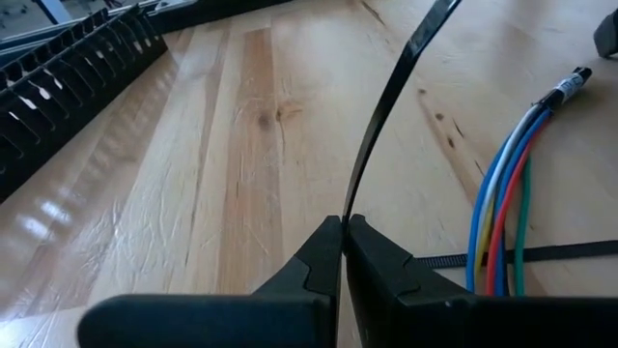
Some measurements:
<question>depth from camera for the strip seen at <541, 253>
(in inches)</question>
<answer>4 in</answer>
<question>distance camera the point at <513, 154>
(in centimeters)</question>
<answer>13 cm</answer>
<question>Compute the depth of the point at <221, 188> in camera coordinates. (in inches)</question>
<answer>6 in</answer>
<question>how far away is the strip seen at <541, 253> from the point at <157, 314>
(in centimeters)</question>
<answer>12 cm</answer>
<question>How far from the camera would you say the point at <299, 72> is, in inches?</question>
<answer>9 in</answer>
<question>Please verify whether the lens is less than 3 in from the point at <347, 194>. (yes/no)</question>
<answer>No</answer>
